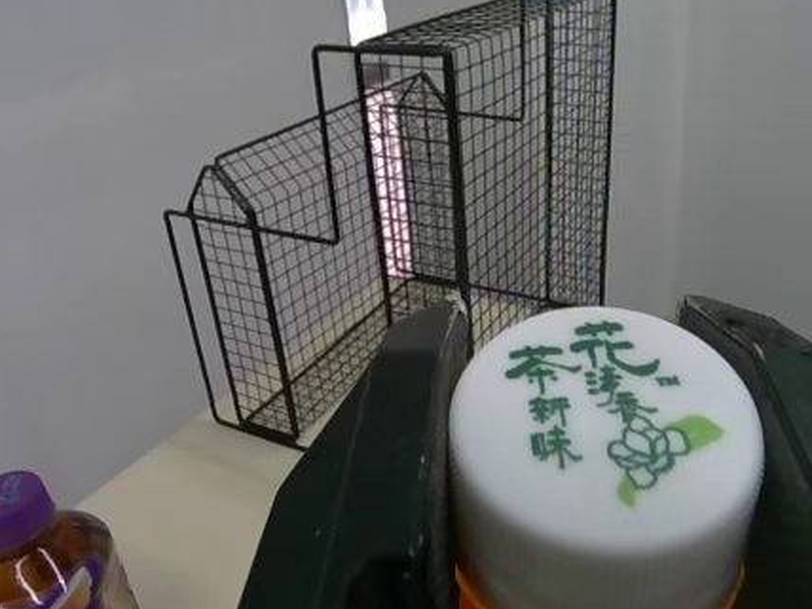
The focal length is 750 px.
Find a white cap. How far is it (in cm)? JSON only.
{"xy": [608, 458], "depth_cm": 6.7}
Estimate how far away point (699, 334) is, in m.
0.09
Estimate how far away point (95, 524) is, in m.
0.34
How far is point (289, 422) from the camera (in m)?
0.57
